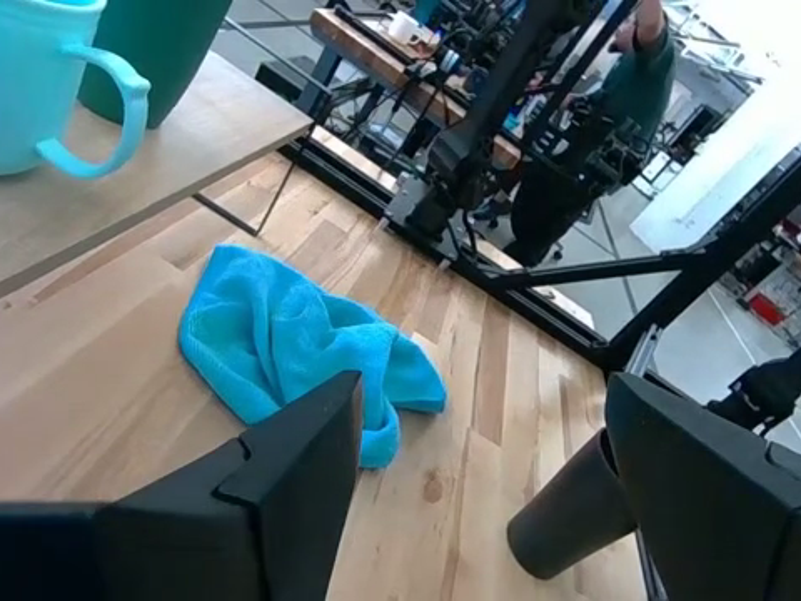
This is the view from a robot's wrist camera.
- jaw tips to the light turquoise mug forward along the gripper's axis: 0.13 meters
- forward fingertip travel left to the handle: 0.14 meters
- the handle lateral side relative to the gripper: left
- the teal cloth at (x=272, y=334) lateral displacement relative to the gripper: left by 0.16 meters
- remaining stroke from fingertips to the teal cloth at (x=272, y=334): 0.32 meters
